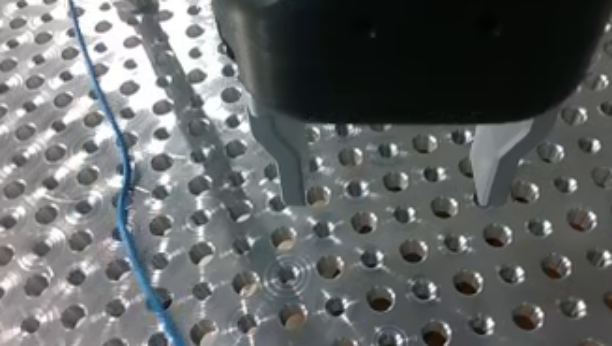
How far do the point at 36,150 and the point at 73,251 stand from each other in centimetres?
5.3

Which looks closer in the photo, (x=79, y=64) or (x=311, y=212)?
(x=311, y=212)

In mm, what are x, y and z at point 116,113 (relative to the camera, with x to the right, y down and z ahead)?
(-78, -25, 243)

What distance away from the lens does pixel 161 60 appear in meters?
0.257

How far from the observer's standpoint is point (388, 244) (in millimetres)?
191

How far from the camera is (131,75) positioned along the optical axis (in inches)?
10.00

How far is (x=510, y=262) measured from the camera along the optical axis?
180 mm

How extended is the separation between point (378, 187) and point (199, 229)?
0.216ft

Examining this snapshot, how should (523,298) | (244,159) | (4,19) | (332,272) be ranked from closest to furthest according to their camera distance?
(523,298), (332,272), (244,159), (4,19)

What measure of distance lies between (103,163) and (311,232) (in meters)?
0.090

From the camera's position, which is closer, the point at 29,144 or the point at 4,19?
the point at 29,144

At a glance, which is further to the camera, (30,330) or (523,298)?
(30,330)

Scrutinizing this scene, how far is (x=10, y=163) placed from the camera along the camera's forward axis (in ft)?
0.774

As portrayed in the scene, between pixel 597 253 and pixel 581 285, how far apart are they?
0.044 feet

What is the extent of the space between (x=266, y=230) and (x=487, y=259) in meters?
0.076

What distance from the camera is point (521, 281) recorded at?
17.6 centimetres

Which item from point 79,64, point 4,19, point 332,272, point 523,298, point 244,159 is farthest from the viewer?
point 4,19

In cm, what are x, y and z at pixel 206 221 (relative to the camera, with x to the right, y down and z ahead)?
(-3.6, 1.8, 20.8)

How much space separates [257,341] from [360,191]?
2.50 inches

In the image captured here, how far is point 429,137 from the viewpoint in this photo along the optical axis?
212mm

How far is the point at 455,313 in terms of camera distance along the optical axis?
0.572 ft

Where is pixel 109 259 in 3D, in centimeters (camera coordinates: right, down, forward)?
(-6.8, 3.0, 20.5)

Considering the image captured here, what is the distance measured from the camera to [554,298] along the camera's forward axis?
0.172 meters
